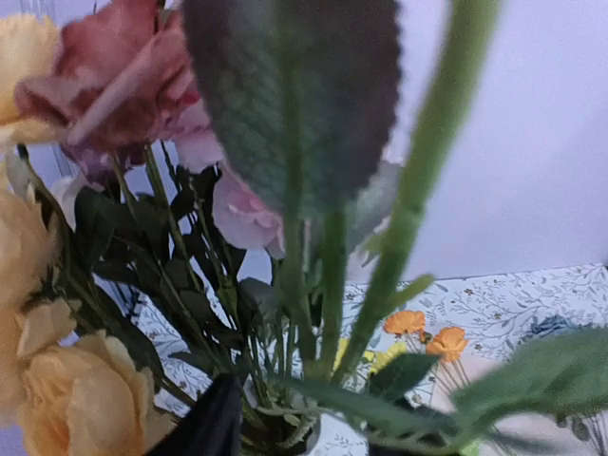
**Question:** Is a small rightward camera yaw a good way to centre the orange flower located at (448, 344)? Return JSON.
**Answer:** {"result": "yes"}

**Question:** From the camera's perspective, should a hand pushing the yellow flower located at (87, 406) sideways away from the gripper start on its right or left side? Return JSON.
**Answer:** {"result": "right"}

**Question:** The orange flower located at (448, 344) would fall on which page of a book spread, left or right, if the image is printed mirrored? Return JSON.
**Answer:** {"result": "left"}

